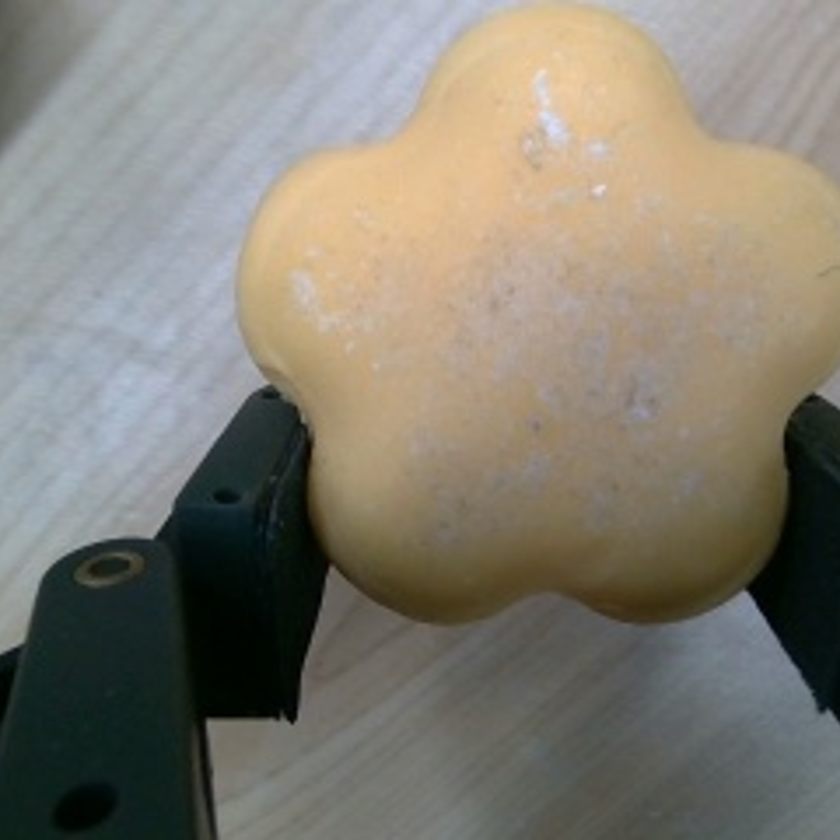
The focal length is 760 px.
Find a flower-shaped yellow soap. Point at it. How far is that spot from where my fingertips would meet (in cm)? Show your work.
Where the fingertips would meet: pixel (519, 433), depth ≈ 11.2 cm
Flower-shaped yellow soap: pixel (558, 285), depth ≈ 7.4 cm
Forward = object depth - fingertip depth = 7.4 - 11.2 = -3.8 cm
Right of the fingertips ≈ 0.0 cm
Down from the fingertips ≈ -1.5 cm
Total distance = sqrt(forward^2 + right^2 + down^2) = sqrt((-3.8)^2 + 0.0^2 + (-1.5)^2) = 4.1 cm
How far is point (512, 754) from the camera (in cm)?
13.7
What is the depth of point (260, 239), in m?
0.079
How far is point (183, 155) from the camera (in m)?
0.125
